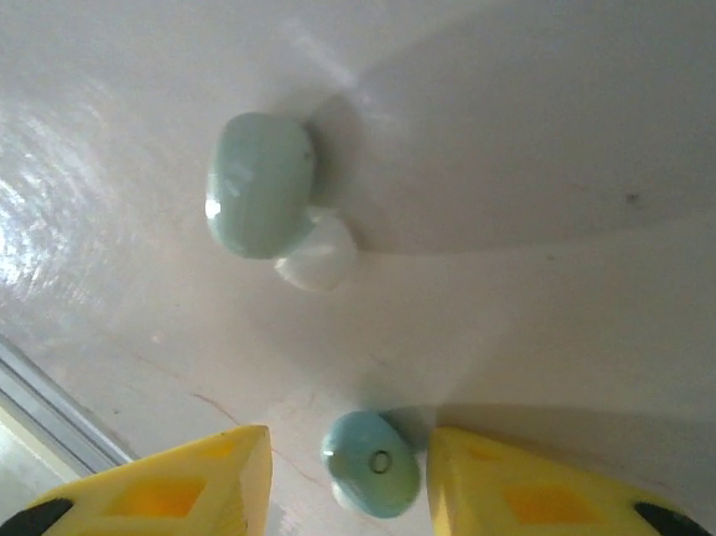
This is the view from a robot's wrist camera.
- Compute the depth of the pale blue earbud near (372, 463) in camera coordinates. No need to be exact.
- 9 centimeters.
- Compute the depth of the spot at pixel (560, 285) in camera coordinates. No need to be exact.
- 7 centimeters.
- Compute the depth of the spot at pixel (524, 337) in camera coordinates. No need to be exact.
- 7 centimeters.
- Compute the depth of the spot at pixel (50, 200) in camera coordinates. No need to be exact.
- 11 centimeters.
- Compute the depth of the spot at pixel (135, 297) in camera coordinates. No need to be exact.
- 11 centimeters.
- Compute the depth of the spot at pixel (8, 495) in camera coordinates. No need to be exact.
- 31 centimeters.
